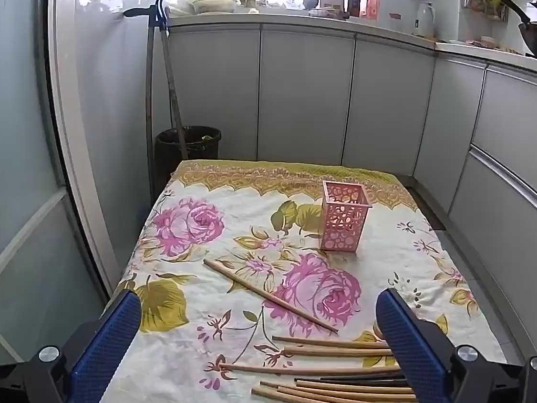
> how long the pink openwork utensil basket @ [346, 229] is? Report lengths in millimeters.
119 millimeters
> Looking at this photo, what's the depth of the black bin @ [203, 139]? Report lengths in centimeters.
106.4 centimeters
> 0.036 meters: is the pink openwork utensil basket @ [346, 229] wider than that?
Yes
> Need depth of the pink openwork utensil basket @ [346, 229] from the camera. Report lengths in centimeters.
46.8 centimeters
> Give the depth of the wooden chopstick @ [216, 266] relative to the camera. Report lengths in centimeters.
43.9 centimeters
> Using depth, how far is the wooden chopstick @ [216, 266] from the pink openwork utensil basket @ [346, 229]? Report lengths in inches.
8.5 inches
